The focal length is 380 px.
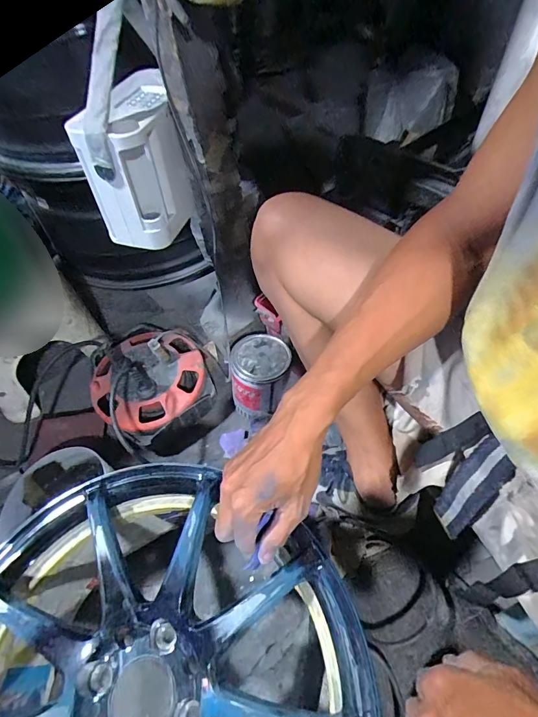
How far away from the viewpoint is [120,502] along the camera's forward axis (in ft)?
1.529

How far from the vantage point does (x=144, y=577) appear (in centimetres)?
56.4

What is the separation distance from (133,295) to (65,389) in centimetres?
25.5

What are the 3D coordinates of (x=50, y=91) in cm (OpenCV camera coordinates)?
(-29.2, -35.8, 51.4)

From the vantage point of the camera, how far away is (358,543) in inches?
22.56

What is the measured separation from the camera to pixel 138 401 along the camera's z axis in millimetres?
629

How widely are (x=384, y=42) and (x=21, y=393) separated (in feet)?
3.953

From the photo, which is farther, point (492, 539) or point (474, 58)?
point (474, 58)

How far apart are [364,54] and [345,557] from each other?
118.7 cm

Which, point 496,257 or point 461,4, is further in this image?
point 461,4

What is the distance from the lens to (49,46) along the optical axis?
421 millimetres

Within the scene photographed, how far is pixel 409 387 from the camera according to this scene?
39.2cm

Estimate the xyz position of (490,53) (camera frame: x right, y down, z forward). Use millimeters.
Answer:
(555, -764, 961)

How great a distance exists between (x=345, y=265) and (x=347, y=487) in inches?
12.46

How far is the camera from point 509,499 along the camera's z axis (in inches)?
13.31

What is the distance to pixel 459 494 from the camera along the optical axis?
402mm

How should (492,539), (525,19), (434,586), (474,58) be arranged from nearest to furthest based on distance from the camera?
1. (492,539)
2. (525,19)
3. (434,586)
4. (474,58)

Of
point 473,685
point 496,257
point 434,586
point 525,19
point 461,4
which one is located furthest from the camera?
point 461,4

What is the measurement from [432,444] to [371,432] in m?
0.116

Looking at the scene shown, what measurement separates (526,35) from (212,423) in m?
0.682

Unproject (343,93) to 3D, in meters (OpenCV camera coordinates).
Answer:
(0.208, -0.743, 1.073)

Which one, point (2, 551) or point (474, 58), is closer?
point (2, 551)

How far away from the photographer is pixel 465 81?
0.971 metres
